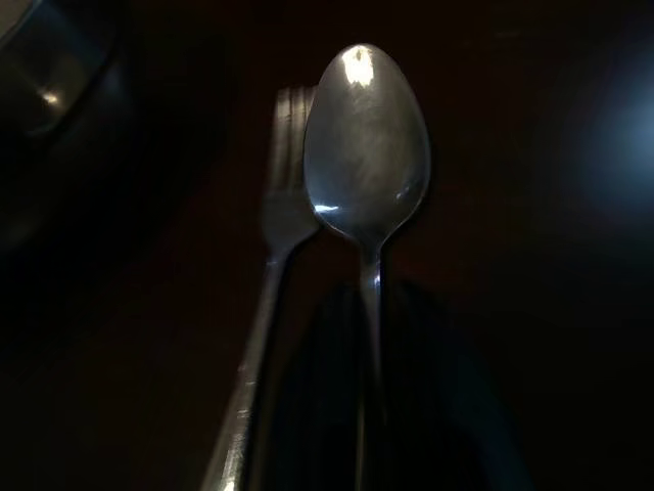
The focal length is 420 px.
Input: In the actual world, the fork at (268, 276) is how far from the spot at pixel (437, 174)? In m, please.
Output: 0.059
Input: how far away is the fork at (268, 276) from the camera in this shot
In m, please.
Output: 0.117
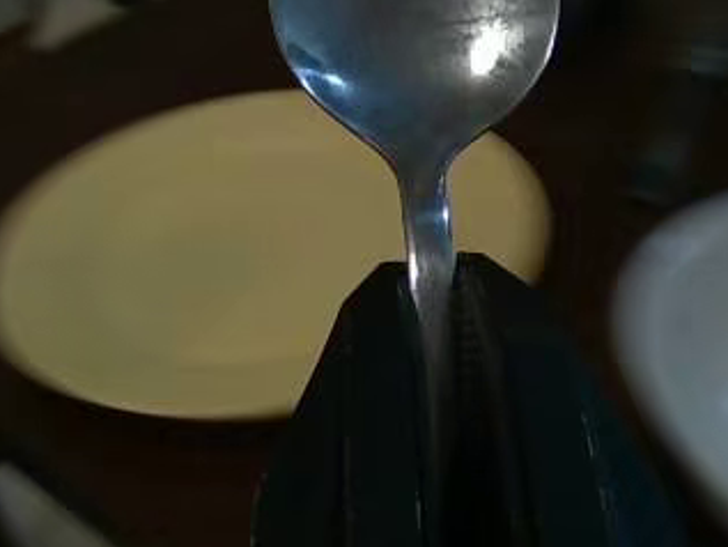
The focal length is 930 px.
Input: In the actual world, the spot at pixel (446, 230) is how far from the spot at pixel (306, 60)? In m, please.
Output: 0.031
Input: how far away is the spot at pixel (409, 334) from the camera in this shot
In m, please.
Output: 0.089
